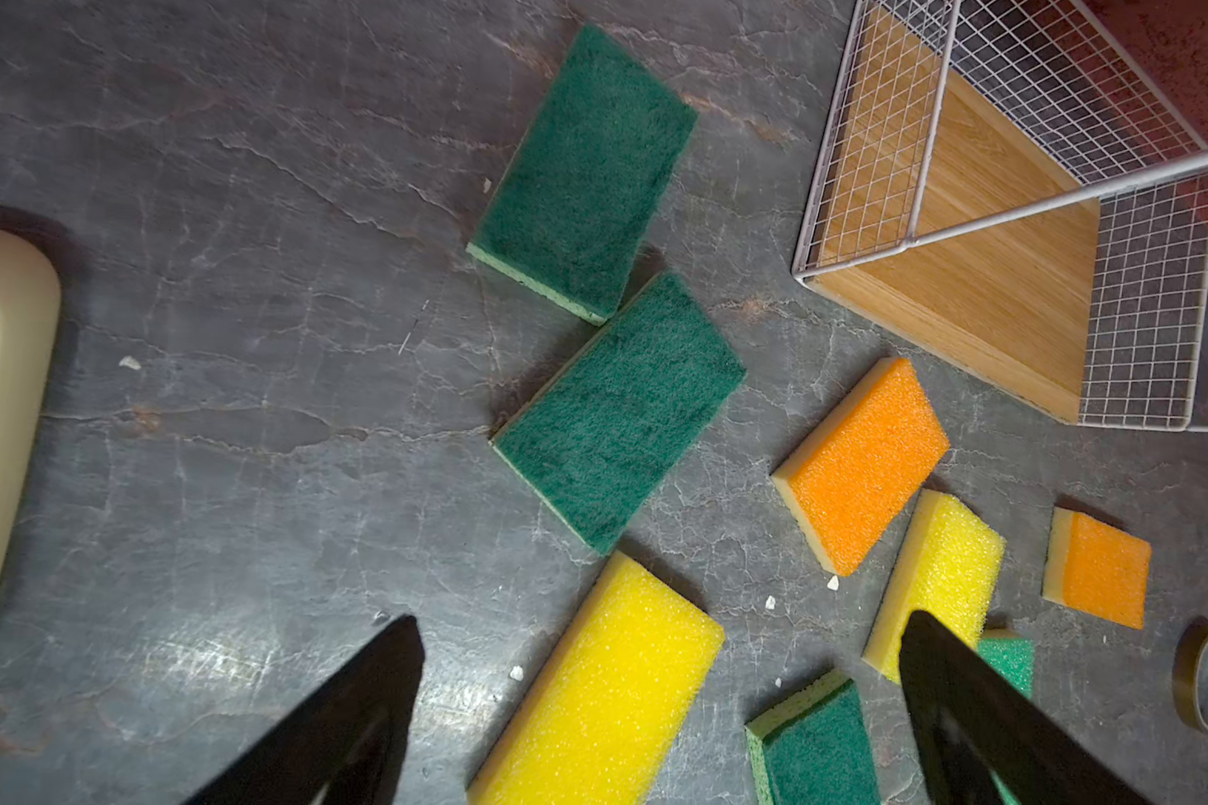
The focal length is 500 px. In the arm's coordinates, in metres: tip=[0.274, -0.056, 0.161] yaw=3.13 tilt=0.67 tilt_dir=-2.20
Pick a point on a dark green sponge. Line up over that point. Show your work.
Dark green sponge: at (811, 757)
Spot straight below the gripper: (515, 496)
Error right in the picture ≈ 0.157 m
Error up in the picture ≈ -0.142 m
Picture right, in the arm's axes = (cos(yaw), sin(yaw)) = (cos(3.13), sin(3.13)) = (-1.000, 0.012)
Picture up, in the arm's axes = (-sin(yaw), cos(yaw)) = (-0.012, -1.000)
Move = error right * picture right + error up * picture up = 0.157 * (-1.000, 0.012) + (-0.142) * (-0.012, -1.000) = (-0.155, 0.144) m
Target = tip + move = (0.274, -0.056) + (-0.155, 0.144) = (0.119, 0.088) m
Distance to move = sqrt((-0.155)^2 + 0.144^2) = 0.212 m
Lined up before the move (within 0.02 m)? 0.212 >= 0.02, so no
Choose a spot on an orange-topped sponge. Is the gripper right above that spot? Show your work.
Orange-topped sponge: at (866, 458)
Spot straight below the gripper: (515, 496)
Error right in the picture ≈ 0.201 m
Error up in the picture ≈ 0.007 m
Picture right, in the arm's axes = (cos(yaw), sin(yaw)) = (cos(3.13), sin(3.13)) = (-1.000, 0.012)
Picture up, in the arm's axes = (-sin(yaw), cos(yaw)) = (-0.012, -1.000)
Move = error right * picture right + error up * picture up = 0.201 * (-1.000, 0.012) + 0.007 * (-0.012, -1.000) = (-0.201, -0.005) m
Target = tip + move = (0.274, -0.056) + (-0.201, -0.005) = (0.073, -0.061) m
Distance to move = sqrt((-0.201)^2 + (-0.005)^2) = 0.201 m
Lined up (within 0.02 m)? 0.201 >= 0.02, so no
